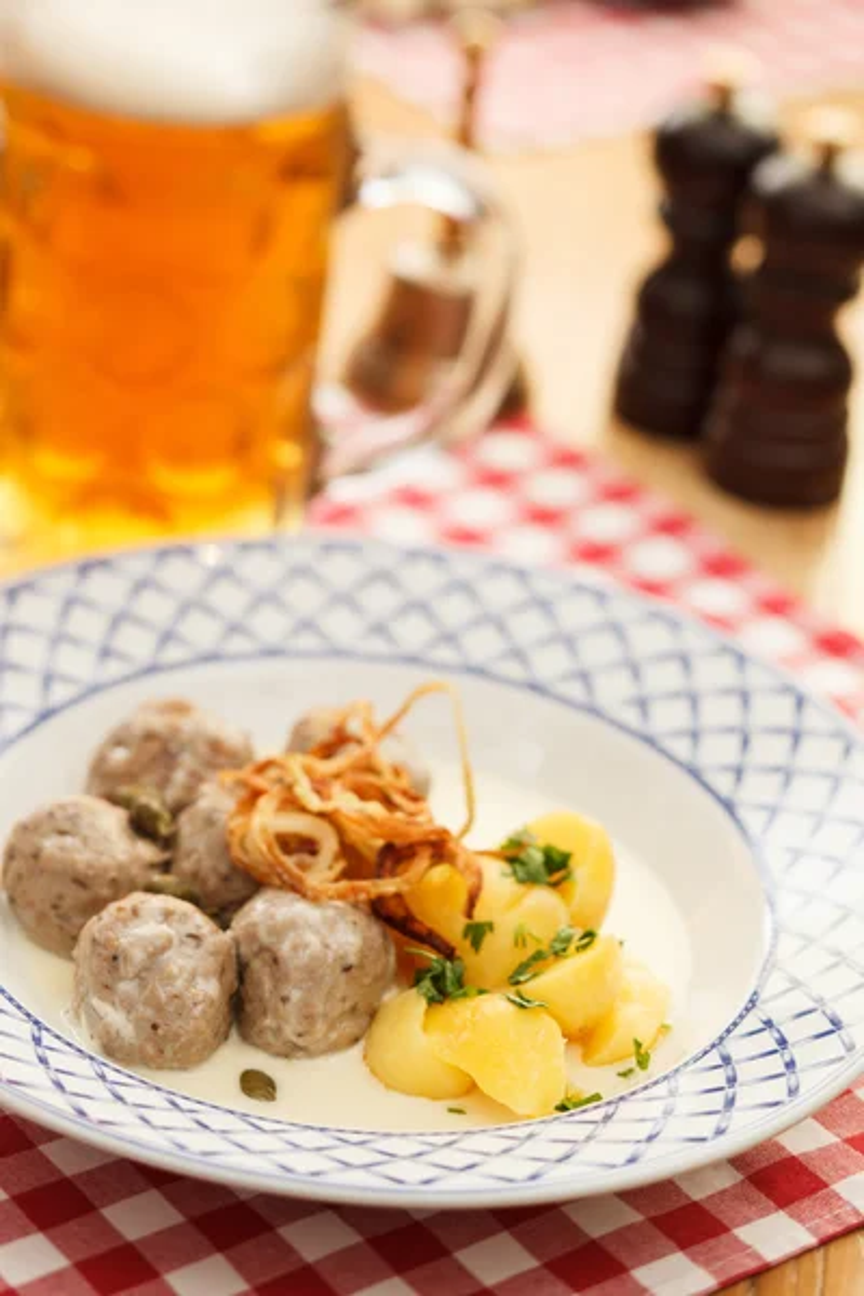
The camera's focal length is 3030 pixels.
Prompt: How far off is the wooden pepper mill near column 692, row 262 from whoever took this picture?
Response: 105 cm, roughly.

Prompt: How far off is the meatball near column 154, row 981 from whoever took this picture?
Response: 66 cm, roughly.

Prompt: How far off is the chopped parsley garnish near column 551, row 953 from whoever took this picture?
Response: 69 cm, roughly.

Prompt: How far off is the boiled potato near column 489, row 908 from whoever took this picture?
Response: 70 cm, roughly.

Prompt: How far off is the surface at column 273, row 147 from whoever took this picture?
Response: 85 cm, roughly.

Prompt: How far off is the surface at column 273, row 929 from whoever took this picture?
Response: 68 cm, roughly.

